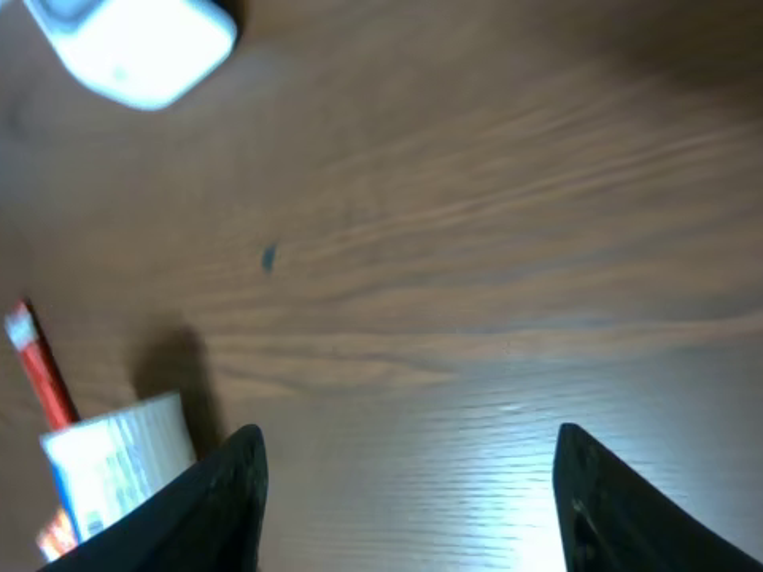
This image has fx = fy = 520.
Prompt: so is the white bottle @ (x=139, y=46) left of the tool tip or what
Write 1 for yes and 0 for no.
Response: 1

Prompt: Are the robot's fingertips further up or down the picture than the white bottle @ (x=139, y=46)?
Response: Down.

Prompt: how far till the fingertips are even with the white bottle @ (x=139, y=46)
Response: 24.4 centimetres.

